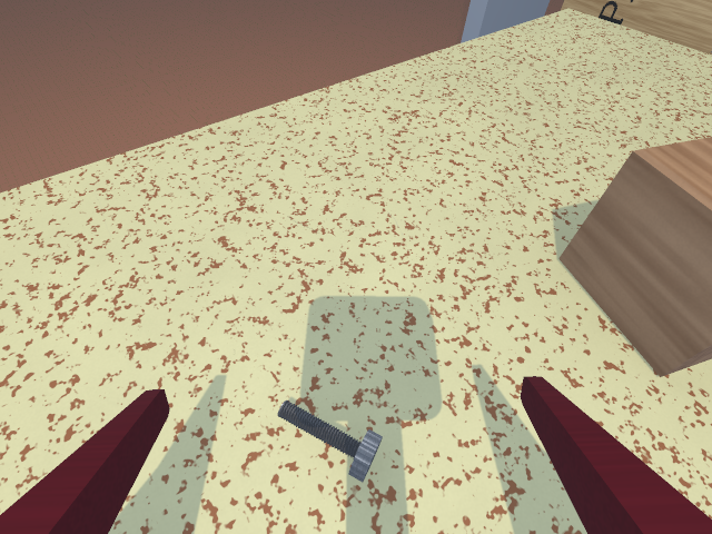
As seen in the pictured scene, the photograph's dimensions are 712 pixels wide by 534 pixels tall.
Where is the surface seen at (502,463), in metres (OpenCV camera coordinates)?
(0.040, 0.054, 0.106)

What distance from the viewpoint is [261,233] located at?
6.23 inches

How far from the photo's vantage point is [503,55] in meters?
0.289

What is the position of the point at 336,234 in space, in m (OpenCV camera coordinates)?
(-0.008, -0.014, 0.160)

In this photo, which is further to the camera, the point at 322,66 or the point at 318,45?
the point at 318,45

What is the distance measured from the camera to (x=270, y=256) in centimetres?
15.0

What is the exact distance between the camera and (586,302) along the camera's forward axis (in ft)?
0.471

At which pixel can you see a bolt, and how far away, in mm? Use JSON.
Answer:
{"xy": [335, 438], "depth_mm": 101}

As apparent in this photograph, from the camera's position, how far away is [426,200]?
6.95 inches

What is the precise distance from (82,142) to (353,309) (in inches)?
59.58

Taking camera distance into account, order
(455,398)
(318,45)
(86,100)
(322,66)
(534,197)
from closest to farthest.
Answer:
1. (455,398)
2. (534,197)
3. (86,100)
4. (322,66)
5. (318,45)

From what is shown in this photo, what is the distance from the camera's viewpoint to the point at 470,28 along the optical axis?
1.382m

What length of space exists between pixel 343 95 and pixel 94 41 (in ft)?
7.142

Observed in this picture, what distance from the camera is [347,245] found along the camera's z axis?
15.6cm

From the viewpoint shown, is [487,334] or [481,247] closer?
[487,334]

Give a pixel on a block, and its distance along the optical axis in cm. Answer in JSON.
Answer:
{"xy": [653, 254], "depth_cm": 11.7}

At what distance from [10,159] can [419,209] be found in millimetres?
1541

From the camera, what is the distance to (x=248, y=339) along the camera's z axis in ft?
0.416

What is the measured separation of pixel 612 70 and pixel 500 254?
22.5 centimetres
